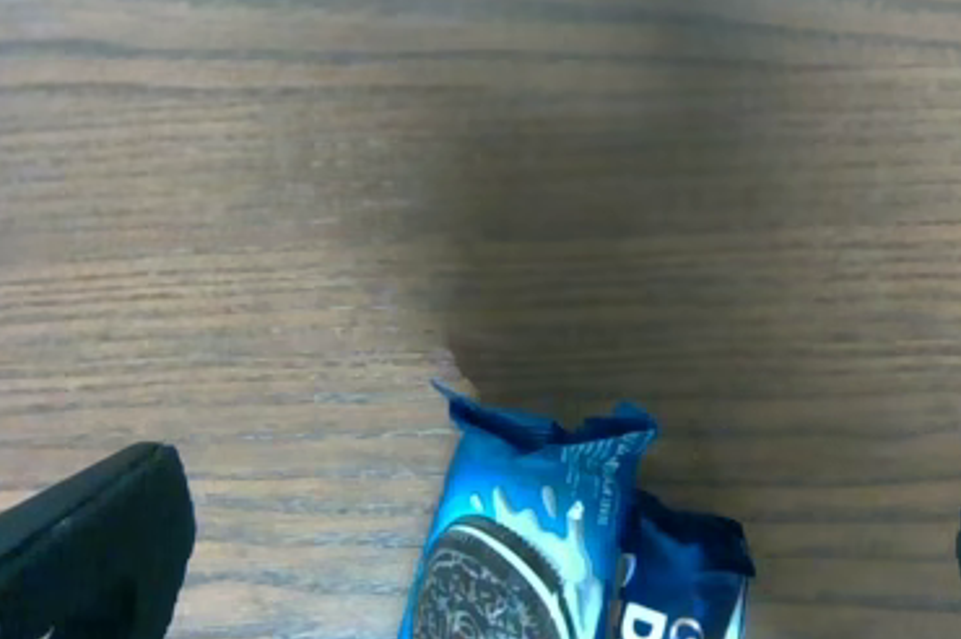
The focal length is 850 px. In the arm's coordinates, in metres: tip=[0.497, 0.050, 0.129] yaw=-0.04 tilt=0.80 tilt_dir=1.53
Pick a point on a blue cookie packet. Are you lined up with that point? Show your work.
Blue cookie packet: at (686, 572)
Going straight down, the gripper lands at: (565, 496)
Gap right in the picture ≈ 0.029 m
Gap up in the picture ≈ -0.017 m
Picture right, in the arm's axes = (cos(yaw), sin(yaw)) = (cos(-0.04), sin(-0.04)) = (0.999, -0.040)
Picture up, in the arm's axes = (-sin(yaw), cos(yaw)) = (0.040, 0.999)
Move = gap right * picture right + gap up * picture up = 0.029 * (0.999, -0.040) + (-0.017) * (0.040, 0.999) = (0.028, -0.018) m
Goal = tip + move = (0.497, 0.050) + (0.028, -0.018) = (0.525, 0.032) m
Length of the move = sqrt(0.028^2 + (-0.018)^2) = 0.033 m
Lined up (within 0.02 m)? 0.033 >= 0.02, so no
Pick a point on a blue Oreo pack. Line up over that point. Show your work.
Blue Oreo pack: at (515, 580)
Going straight down, the gripper lands at: (565, 496)
Gap right in the picture ≈ -0.010 m
Gap up in the picture ≈ -0.016 m
Picture right, in the arm's axes = (cos(yaw), sin(yaw)) = (cos(-0.04), sin(-0.04)) = (0.999, -0.040)
Picture up, in the arm's axes = (-sin(yaw), cos(yaw)) = (0.040, 0.999)
Move = gap right * picture right + gap up * picture up = -0.010 * (0.999, -0.040) + (-0.016) * (0.040, 0.999) = (-0.011, -0.016) m
Goal = tip + move = (0.497, 0.050) + (-0.011, -0.016) = (0.486, 0.034) m
Length of the move = sqrt((-0.011)^2 + (-0.016)^2) = 0.019 m
Lined up to begin with (within 0.02 m)? 0.019 < 0.02, so yes
